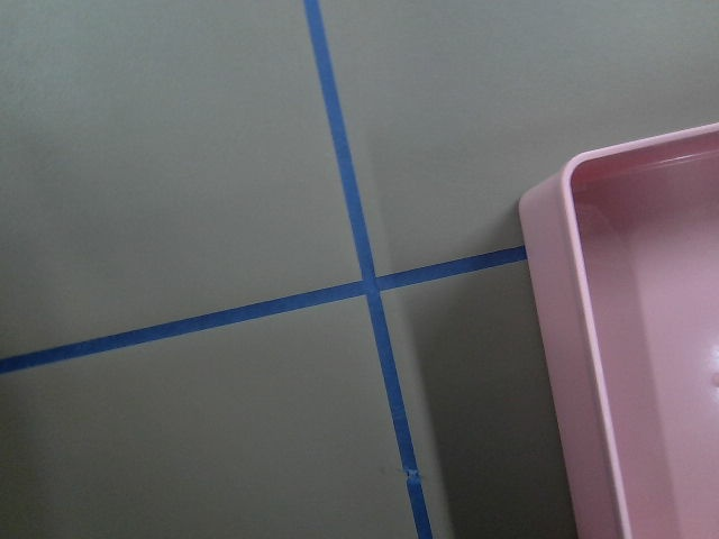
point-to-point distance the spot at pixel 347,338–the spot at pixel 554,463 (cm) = 16.9
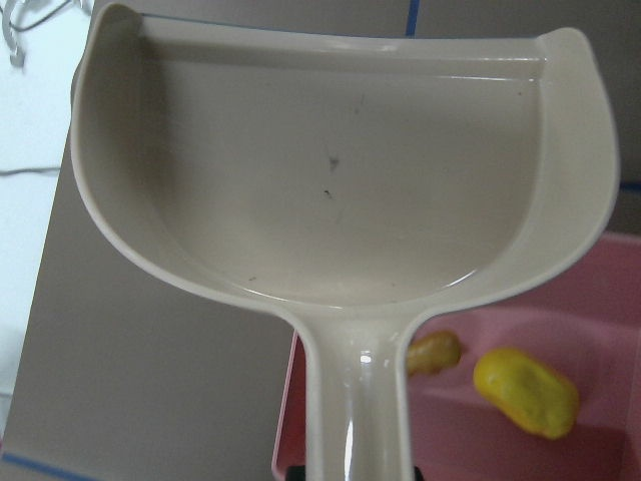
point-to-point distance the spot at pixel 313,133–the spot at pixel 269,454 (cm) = 38.9
